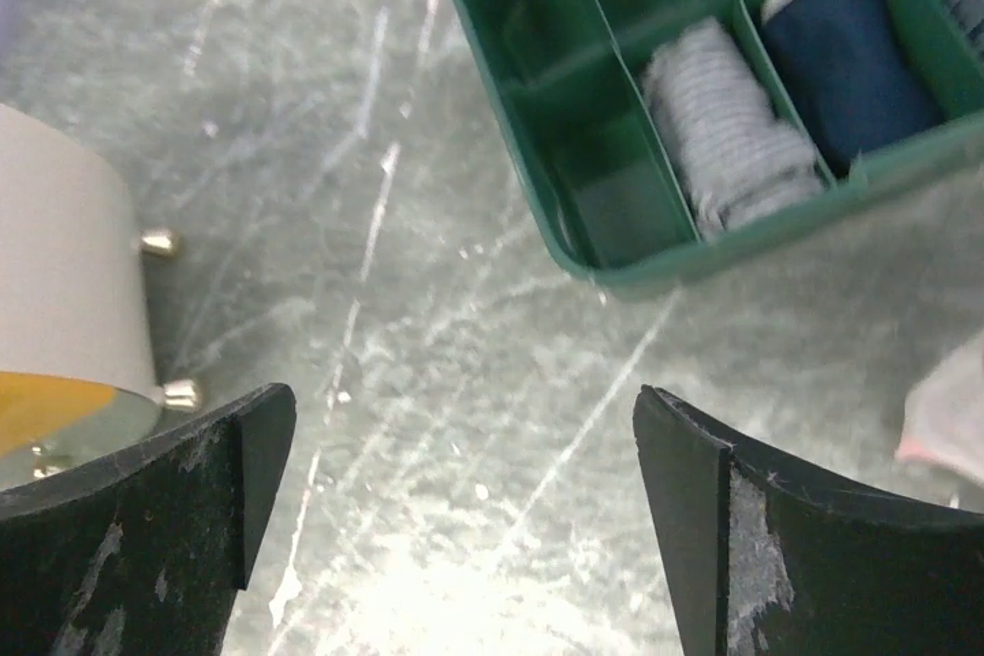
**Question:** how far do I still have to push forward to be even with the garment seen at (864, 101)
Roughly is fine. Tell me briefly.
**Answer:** The garment seen at (864, 101) is 16 cm ahead.

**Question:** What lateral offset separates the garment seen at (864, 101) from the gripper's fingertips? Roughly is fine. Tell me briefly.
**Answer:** Looks like 17 cm to the right.

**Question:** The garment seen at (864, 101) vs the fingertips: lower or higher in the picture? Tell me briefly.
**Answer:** In the picture, the garment seen at (864, 101) appears higher than the fingertips.

